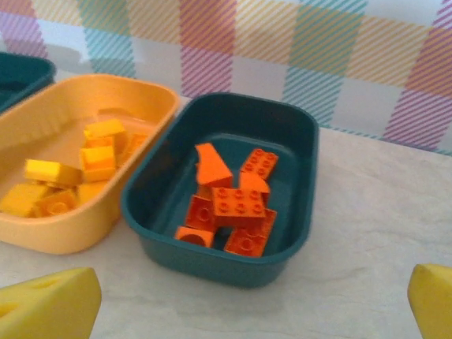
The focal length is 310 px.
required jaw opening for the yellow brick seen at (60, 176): 0.025 m
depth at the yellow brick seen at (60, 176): 0.303 m
